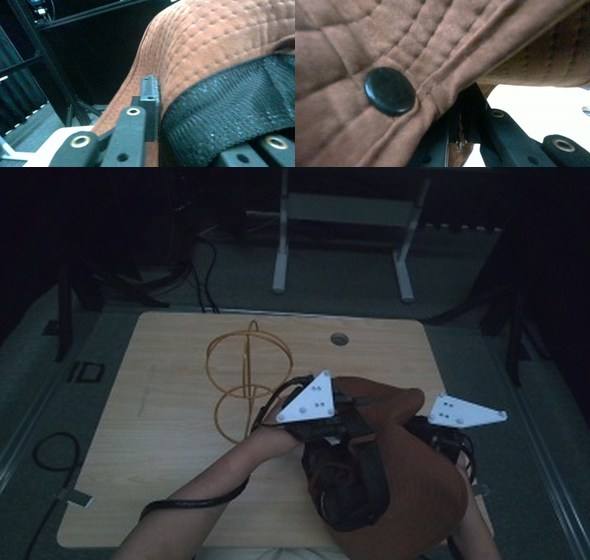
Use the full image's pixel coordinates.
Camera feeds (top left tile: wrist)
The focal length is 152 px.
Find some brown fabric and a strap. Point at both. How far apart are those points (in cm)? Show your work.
Brown fabric: at (215, 41), depth ≈ 7.6 cm
Strap: at (230, 111), depth ≈ 6.4 cm
Difference across the image ≈ 3.3 cm
Depth difference = 7.6 - 6.4 = 1.2 cm
Straight-line distance = √(difference across the image² + depth difference²) = √(3.3² + 1.2²) = 3.5 cm
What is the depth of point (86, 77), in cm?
148.1
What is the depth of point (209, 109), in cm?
6.7
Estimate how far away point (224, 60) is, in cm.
7.4
